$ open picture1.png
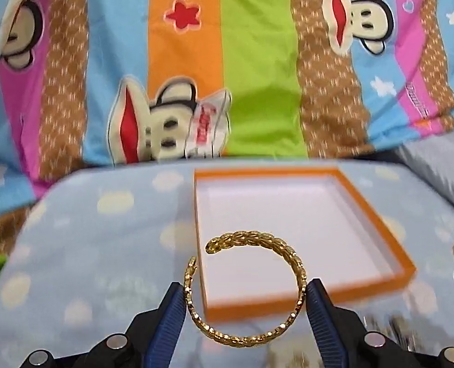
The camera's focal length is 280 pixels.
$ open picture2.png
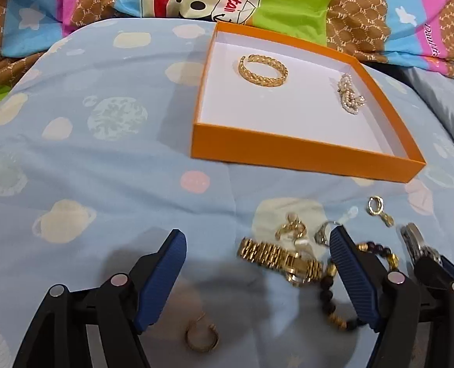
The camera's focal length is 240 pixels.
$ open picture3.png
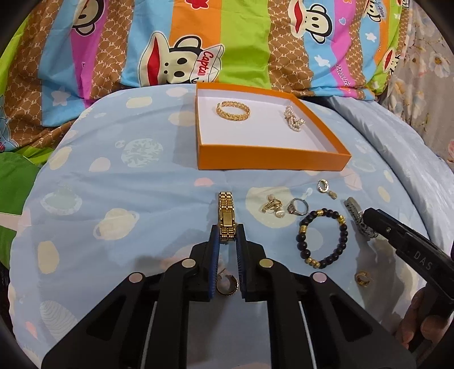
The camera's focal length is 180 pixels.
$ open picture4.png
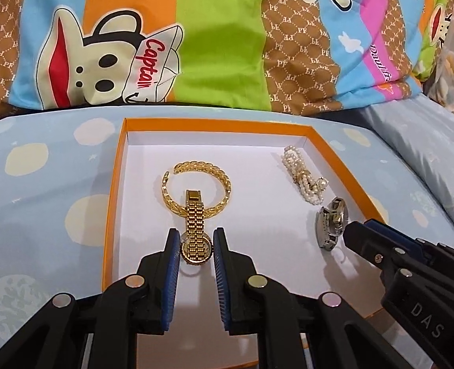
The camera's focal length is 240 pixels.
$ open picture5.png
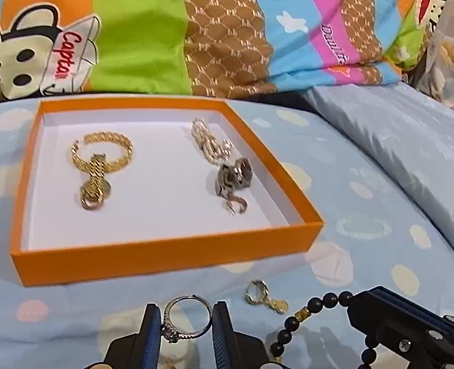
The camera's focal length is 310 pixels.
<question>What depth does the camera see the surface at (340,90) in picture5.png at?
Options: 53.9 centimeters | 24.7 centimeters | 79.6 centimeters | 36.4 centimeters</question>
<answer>53.9 centimeters</answer>
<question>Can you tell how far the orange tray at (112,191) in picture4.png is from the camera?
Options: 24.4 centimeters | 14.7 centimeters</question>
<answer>14.7 centimeters</answer>
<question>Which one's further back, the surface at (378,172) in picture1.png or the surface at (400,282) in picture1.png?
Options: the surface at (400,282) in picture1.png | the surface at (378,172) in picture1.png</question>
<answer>the surface at (378,172) in picture1.png</answer>
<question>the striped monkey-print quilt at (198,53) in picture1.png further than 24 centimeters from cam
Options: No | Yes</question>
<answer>Yes</answer>
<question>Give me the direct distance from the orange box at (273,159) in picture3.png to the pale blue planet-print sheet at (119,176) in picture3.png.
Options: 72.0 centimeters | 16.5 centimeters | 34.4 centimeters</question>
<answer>16.5 centimeters</answer>
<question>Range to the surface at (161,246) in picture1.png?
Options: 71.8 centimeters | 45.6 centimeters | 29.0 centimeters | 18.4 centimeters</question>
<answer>29.0 centimeters</answer>
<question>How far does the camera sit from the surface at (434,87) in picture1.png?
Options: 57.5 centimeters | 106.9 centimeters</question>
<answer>57.5 centimeters</answer>
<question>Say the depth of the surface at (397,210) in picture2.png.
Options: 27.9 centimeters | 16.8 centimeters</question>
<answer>16.8 centimeters</answer>
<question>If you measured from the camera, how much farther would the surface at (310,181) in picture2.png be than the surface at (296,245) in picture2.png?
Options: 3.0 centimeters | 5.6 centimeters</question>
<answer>3.0 centimeters</answer>
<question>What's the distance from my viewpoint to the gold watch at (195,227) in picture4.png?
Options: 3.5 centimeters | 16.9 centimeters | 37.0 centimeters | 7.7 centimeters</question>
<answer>16.9 centimeters</answer>
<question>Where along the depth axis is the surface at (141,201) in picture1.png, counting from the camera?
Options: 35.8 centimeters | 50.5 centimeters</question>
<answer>35.8 centimeters</answer>
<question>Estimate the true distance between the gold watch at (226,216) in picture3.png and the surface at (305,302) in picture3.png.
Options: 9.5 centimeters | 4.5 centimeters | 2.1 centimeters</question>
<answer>9.5 centimeters</answer>
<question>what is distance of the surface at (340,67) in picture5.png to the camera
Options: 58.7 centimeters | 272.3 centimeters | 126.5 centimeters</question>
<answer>58.7 centimeters</answer>
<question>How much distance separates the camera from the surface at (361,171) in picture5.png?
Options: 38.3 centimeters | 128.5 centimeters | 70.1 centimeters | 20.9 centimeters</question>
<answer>38.3 centimeters</answer>
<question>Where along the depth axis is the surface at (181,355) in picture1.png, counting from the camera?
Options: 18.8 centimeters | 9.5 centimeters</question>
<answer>18.8 centimeters</answer>
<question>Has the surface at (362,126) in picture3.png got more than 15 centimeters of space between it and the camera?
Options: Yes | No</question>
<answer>Yes</answer>
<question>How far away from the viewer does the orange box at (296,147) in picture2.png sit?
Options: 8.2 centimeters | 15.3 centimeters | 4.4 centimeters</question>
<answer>15.3 centimeters</answer>
